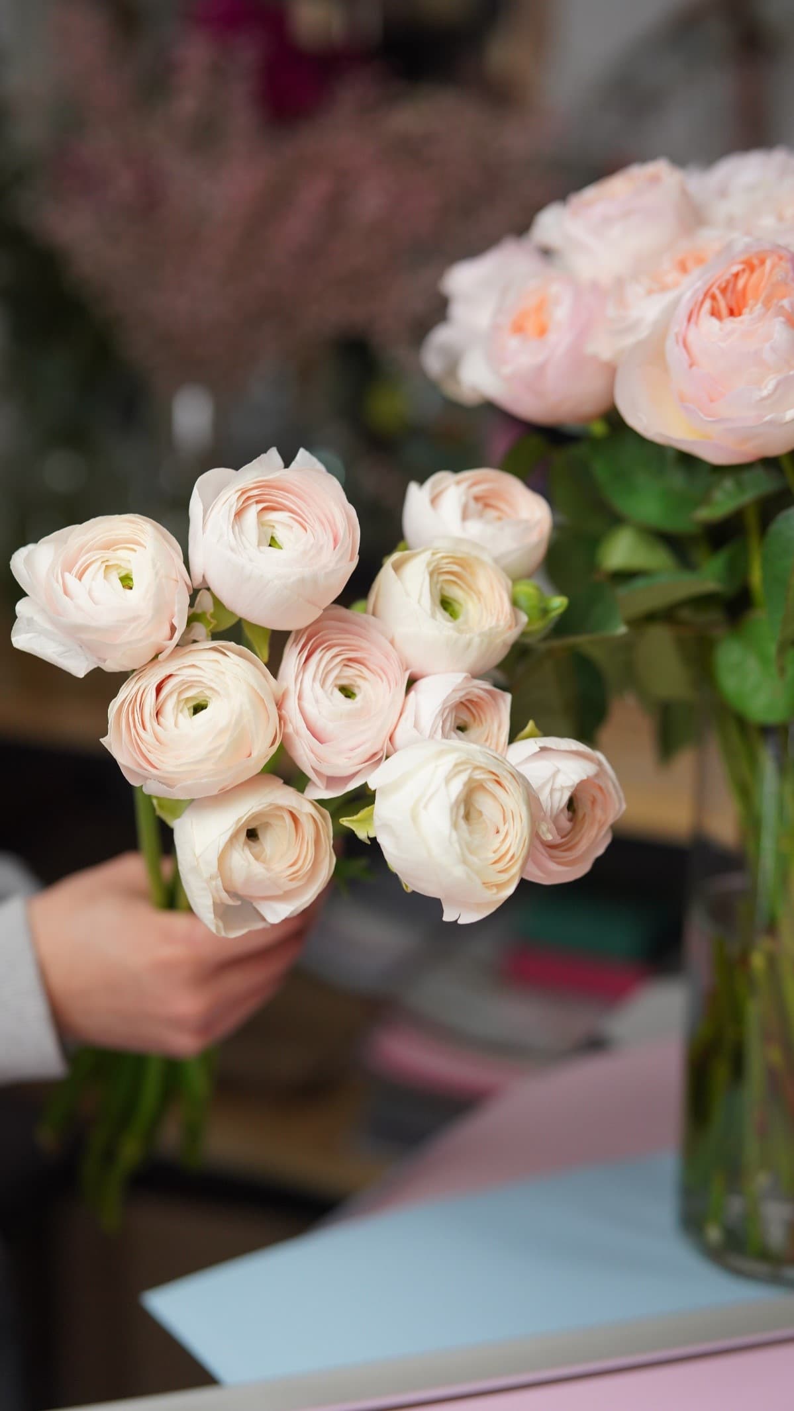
Is the camera closer to the flower stem @ (150,848) than to the bouquet of ranunculus @ (316,715)?
No
Check: the green leaf @ (650,483) nearer than 1100 mm to camera?
Yes
From where this photo was taken, how far away is the spot at pixel (745,531)? [mm]
Around 806 mm
Is the spot at pixel (505,838) nearer to the camera than the spot at pixel (602,1192), or the other way round?
The spot at pixel (505,838)
Determine whether the spot at pixel (700,662) is positioned at a distance of less than 500 mm from the camera.
No
